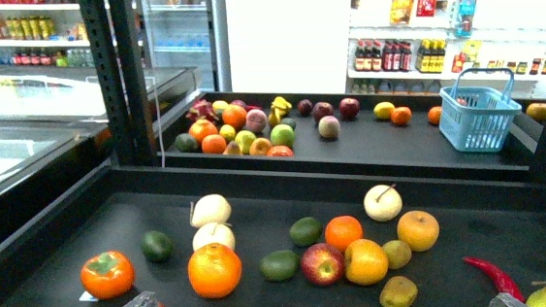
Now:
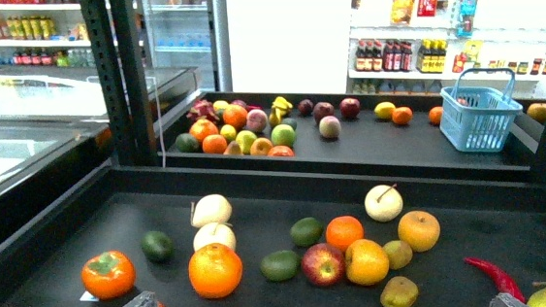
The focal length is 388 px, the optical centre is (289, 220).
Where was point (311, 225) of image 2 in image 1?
[310, 225]
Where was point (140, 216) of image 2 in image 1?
[139, 216]
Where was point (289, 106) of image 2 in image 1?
[288, 106]
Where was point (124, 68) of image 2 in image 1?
[123, 68]
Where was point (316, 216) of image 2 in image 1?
[315, 215]
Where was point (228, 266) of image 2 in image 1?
[227, 266]
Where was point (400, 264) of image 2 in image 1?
[399, 264]
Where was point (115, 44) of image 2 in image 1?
[115, 44]
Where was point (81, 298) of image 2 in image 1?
[81, 298]
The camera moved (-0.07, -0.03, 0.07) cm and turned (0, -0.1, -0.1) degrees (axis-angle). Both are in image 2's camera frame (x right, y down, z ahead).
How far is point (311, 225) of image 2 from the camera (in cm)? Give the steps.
In image 1: (310, 225)
Lens distortion: small
With the camera's turn undone = (310, 225) rotated by (0, 0.1, 0.1) degrees = (311, 225)
Parallax in x = 311 − 311 = 0 px, too small to triangulate
Estimated depth ≈ 84.8 cm
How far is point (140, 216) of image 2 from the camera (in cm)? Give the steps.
In image 1: (139, 216)
Lens distortion: small
With the camera's turn undone = (139, 216) rotated by (0, 0.1, 0.1) degrees = (140, 216)
Parallax in x = 140 − 140 = 0 px, too small to triangulate
Estimated depth ≈ 95.9 cm
